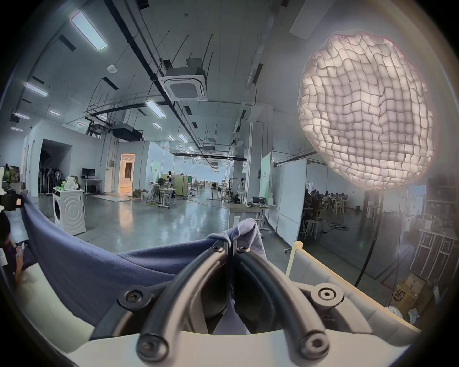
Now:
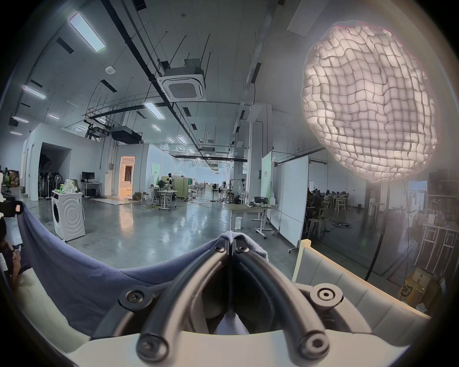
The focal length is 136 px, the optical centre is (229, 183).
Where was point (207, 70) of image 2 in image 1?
[209, 71]
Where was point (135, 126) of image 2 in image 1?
[136, 124]
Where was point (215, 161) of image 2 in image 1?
[215, 160]
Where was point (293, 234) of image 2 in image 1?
[290, 234]
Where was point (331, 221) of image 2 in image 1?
[329, 223]
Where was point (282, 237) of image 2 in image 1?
[279, 238]
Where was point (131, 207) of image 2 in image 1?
[131, 204]
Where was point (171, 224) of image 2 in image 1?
[170, 222]
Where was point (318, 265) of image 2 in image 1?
[307, 267]
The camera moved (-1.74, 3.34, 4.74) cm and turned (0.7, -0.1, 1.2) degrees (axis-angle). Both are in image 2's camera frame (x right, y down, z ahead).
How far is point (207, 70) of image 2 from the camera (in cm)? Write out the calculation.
Match in image 1: (209, 71)
Lens distortion: too large to triangulate
Depth by eye ≈ 369.7 cm
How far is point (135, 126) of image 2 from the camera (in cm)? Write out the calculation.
Match in image 1: (136, 124)
Lens distortion: too large to triangulate
Depth by eye ≈ 564.9 cm
